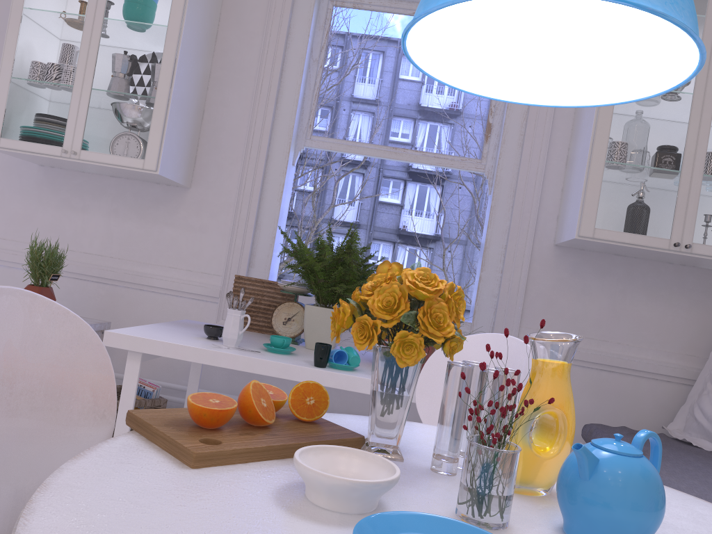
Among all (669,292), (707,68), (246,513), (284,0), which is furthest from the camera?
(284,0)

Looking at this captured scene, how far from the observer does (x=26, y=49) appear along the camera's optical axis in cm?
277

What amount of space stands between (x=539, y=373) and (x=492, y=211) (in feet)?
6.73

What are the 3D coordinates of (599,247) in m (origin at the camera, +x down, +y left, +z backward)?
(-0.09, -1.07, -2.70)

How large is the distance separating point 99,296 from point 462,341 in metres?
2.53

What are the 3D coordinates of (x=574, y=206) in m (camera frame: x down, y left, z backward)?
(-0.26, -0.93, -2.62)

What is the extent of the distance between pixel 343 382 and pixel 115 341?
773 mm

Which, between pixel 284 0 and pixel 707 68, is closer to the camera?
pixel 707 68

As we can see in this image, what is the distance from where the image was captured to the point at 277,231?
3.09m

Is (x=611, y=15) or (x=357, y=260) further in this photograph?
(x=357, y=260)

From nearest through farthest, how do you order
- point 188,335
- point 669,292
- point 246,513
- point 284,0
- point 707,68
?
point 246,513
point 188,335
point 707,68
point 669,292
point 284,0

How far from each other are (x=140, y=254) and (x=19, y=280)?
657mm

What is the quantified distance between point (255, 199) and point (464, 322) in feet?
3.90

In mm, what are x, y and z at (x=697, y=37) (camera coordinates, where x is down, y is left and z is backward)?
(-378, -564, -1017)

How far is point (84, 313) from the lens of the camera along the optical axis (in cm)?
312

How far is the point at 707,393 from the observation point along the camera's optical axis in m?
2.59

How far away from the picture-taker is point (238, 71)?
3.09 meters

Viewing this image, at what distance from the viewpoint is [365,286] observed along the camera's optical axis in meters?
1.09

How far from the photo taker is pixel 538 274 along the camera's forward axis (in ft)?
9.56

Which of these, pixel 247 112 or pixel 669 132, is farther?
pixel 247 112

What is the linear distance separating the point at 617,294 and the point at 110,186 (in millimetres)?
2540

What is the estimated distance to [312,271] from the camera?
242 cm

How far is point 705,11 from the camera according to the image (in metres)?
2.50
